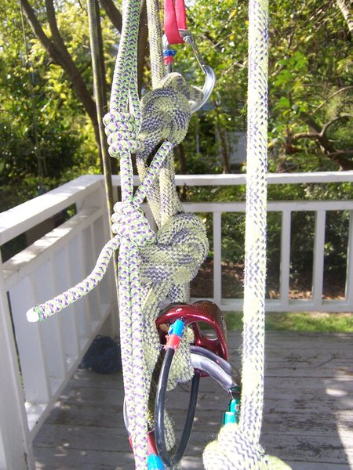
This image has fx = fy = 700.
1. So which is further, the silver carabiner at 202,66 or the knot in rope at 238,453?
silver carabiner
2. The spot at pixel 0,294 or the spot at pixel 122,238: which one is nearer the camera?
spot at pixel 122,238
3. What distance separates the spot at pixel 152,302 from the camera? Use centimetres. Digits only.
47.1
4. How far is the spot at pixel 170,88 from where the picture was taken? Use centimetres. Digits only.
47.9
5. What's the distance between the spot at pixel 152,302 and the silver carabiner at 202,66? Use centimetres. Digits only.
19.0
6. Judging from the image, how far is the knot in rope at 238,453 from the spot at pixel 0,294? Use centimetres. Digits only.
31.8
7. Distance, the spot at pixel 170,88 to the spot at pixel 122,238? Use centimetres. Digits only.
11.7
